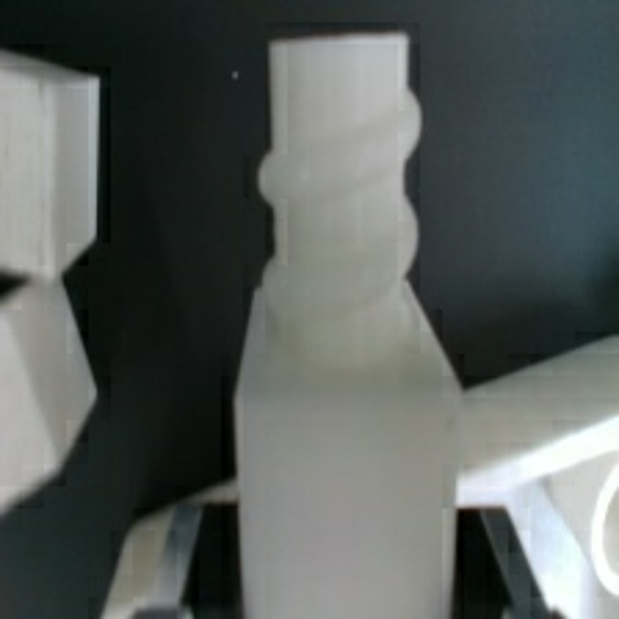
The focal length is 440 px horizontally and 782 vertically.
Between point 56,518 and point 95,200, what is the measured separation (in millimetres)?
76

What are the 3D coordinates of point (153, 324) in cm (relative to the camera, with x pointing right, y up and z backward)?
(-6.0, -0.4, -16.3)

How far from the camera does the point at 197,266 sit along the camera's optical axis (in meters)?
0.160

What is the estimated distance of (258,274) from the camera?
16.2cm

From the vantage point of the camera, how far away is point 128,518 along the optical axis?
175mm

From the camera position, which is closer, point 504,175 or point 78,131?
point 78,131

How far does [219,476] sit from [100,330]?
0.054 metres

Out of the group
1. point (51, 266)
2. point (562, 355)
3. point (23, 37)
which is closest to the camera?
point (51, 266)

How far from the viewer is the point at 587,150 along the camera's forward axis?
162 mm

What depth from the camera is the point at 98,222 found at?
155 millimetres

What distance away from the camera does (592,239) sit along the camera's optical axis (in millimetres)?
168

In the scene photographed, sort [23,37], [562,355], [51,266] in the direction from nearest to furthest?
[51,266]
[23,37]
[562,355]

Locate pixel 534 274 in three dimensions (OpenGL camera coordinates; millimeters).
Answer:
(85, 6, -169)

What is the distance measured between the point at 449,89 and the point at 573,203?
0.055m

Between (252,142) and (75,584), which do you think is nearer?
(252,142)

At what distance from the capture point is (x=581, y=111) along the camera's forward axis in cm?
16.0

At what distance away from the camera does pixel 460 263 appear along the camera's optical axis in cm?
16.7

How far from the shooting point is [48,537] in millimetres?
174

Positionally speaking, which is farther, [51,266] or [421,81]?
[421,81]

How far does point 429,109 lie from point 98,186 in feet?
0.387

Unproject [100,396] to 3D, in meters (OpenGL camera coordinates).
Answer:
(-0.081, -0.020, -0.166)

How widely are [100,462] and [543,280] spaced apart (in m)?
0.176
